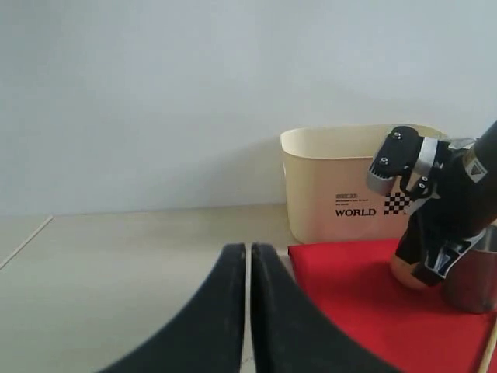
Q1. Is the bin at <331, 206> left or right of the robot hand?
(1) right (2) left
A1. (1) right

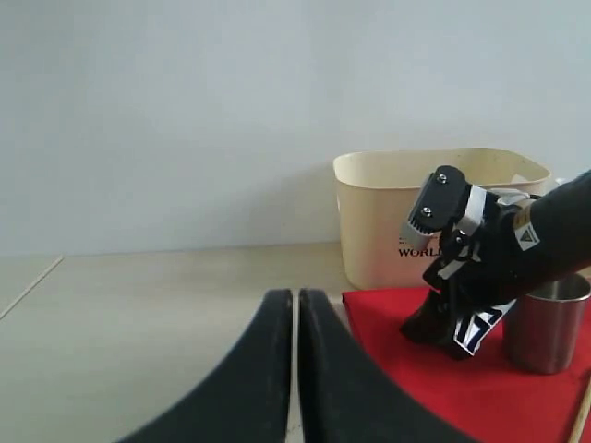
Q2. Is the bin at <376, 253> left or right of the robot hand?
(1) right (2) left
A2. (1) right

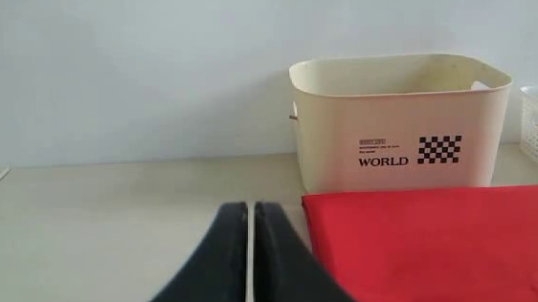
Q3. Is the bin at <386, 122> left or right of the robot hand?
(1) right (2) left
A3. (1) right

